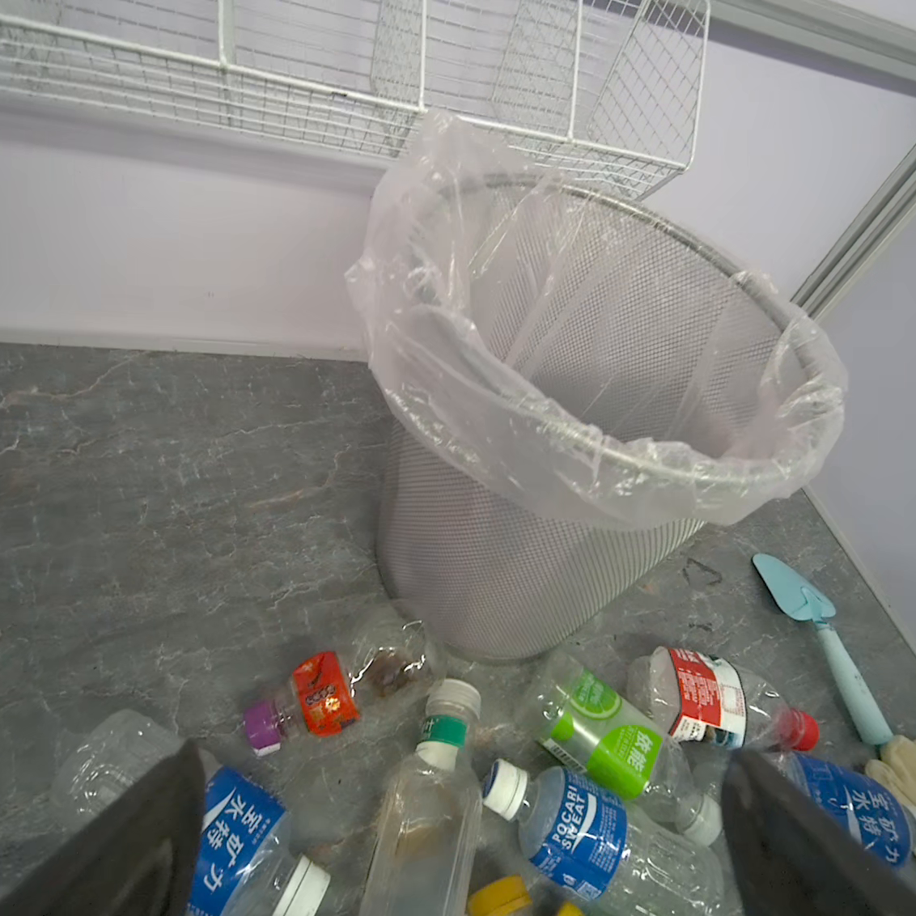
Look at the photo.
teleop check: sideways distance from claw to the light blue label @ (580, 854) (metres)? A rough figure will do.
Right by 0.09 metres
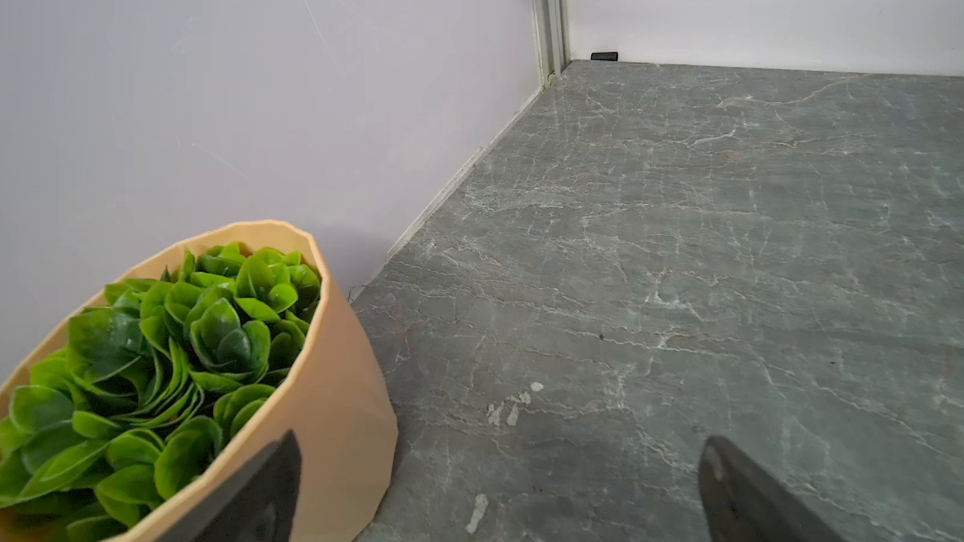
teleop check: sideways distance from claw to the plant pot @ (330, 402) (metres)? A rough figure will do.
Left by 0.06 metres
